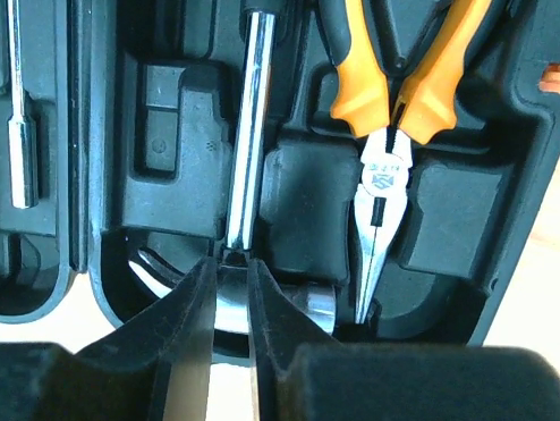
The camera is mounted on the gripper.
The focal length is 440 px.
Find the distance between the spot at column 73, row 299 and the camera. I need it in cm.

around 19.9 cm

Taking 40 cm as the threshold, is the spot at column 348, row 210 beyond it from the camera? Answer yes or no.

no

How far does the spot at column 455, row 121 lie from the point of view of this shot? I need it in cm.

around 14.4 cm

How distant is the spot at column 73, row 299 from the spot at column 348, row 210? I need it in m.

around 0.134 m

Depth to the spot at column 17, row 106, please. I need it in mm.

around 153 mm

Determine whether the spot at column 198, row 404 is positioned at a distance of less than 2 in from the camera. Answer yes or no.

no

